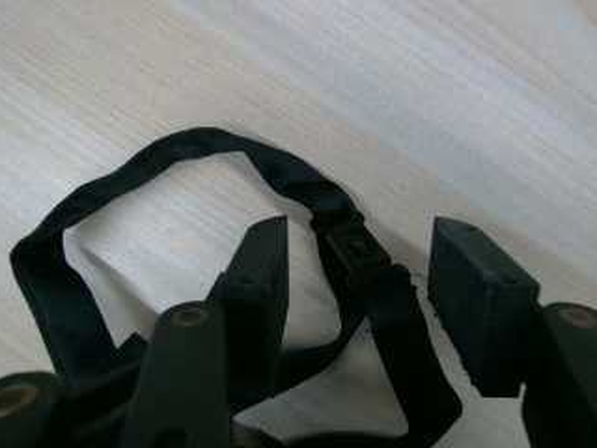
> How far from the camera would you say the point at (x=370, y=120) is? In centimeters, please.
Estimated at 12.1 centimeters.
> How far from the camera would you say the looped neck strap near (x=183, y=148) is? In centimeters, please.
Estimated at 12.2 centimeters.
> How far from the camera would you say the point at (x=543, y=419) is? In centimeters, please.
Estimated at 6.2 centimeters.
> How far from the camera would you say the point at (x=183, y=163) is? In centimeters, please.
Estimated at 12.7 centimeters.
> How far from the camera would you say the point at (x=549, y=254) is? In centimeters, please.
Estimated at 11.5 centimeters.
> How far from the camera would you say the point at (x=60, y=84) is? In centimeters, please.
Estimated at 13.1 centimeters.
